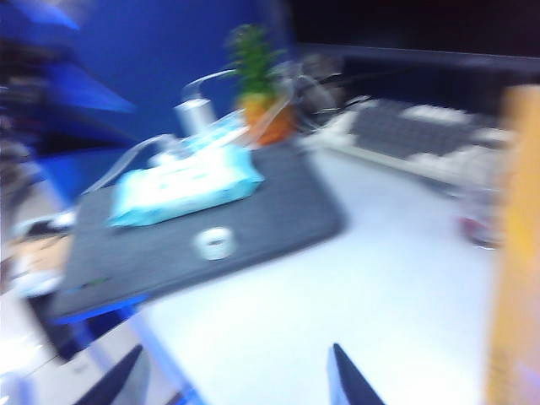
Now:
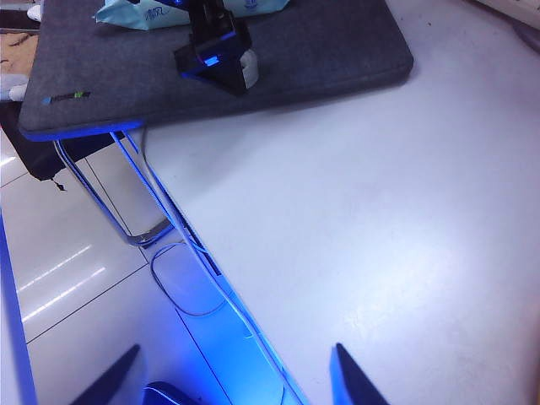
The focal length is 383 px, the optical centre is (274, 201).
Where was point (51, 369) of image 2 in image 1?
out of view
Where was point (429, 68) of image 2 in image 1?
[363, 220]
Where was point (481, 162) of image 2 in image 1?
[410, 286]
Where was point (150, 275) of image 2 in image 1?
out of view
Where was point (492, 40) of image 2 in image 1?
[407, 191]
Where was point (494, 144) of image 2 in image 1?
[419, 270]
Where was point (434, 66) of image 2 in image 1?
[366, 217]
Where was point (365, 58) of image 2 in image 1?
[311, 220]
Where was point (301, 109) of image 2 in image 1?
[269, 265]
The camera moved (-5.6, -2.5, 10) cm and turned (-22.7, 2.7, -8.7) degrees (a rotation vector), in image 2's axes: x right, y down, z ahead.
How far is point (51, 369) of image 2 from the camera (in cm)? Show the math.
In image 1: out of view, so can't triangulate
Depth by eye ≈ 106.6 cm
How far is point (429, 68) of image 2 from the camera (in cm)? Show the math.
In image 1: (363, 220)
Lens distortion: small
Without the rotation = (363, 220) rotated by (22.7, -2.7, 8.7) degrees = (356, 77)
Parallax in x = 356 − 429 = -73 px
Pixels from centre = 356 − 274 = 82 px
Depth = (focal length × move right − pixels from centre × move ahead) ÷ parallax = (383 × (-5.6) − 82 × 10) ÷ (-73) = (-2144.8 − 820) ÷ (-73) = -2964.8 ÷ (-73) = 40.6 cm
